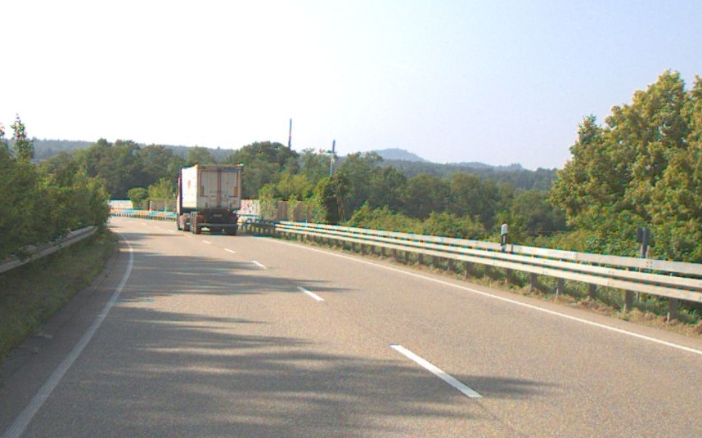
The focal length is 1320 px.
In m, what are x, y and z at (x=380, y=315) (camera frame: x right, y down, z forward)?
(0.45, 1.38, 19.92)

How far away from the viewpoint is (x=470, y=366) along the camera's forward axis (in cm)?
1354

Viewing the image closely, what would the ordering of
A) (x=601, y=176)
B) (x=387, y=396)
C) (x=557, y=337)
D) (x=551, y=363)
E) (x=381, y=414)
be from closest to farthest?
(x=381, y=414) < (x=387, y=396) < (x=551, y=363) < (x=557, y=337) < (x=601, y=176)

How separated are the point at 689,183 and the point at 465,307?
24.8 metres

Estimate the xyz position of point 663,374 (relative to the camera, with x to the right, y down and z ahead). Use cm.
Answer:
(307, 147, 1334)

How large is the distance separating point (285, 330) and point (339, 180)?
59.8 m

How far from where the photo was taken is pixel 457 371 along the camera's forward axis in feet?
42.7

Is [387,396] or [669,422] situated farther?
[387,396]

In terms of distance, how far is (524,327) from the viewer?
60.7 ft

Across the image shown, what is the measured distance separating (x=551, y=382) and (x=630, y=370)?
161cm

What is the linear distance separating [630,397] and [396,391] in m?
1.98

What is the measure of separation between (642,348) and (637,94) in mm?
46414

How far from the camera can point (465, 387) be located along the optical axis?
11.8 m

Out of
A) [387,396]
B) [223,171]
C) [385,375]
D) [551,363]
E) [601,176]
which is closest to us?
[387,396]

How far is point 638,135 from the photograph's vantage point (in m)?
60.3

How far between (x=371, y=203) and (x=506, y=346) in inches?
2392

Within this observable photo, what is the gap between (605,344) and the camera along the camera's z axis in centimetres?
1630

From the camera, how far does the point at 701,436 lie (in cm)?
955

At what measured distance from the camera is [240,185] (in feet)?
238

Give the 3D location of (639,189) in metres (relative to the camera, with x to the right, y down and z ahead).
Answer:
(12.26, -1.19, 57.50)

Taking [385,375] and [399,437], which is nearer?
[399,437]

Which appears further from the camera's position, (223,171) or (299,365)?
(223,171)

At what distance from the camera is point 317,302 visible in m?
22.5
